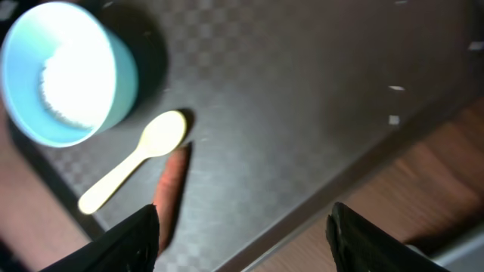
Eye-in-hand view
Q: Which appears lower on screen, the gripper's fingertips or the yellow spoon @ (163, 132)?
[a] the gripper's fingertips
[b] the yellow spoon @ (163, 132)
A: a
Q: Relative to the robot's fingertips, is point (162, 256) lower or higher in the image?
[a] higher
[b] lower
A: b
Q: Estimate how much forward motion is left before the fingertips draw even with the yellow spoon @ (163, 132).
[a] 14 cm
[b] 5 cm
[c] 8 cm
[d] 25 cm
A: a
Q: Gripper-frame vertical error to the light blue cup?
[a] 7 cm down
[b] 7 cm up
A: b
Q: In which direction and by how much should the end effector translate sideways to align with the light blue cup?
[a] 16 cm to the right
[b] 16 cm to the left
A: b
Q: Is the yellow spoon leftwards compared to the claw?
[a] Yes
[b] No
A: a
